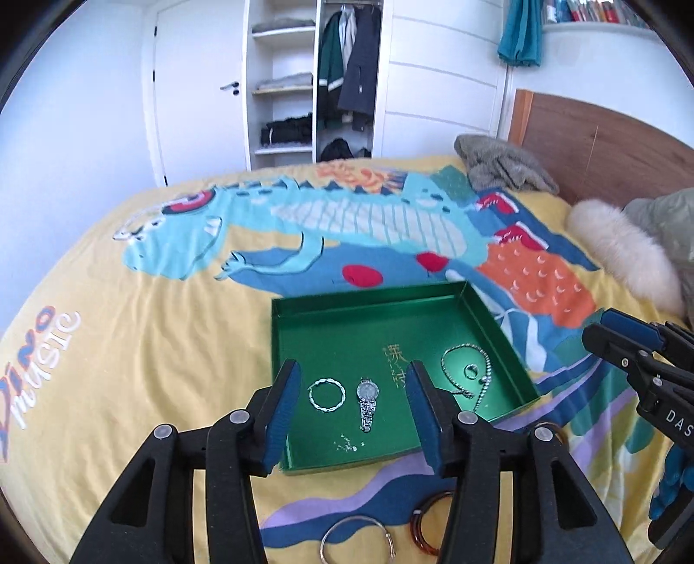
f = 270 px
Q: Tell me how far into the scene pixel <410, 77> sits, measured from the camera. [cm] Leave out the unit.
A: 102
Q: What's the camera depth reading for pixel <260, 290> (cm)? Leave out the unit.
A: 40
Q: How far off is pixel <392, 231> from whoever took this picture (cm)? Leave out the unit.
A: 53
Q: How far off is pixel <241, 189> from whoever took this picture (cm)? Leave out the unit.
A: 74
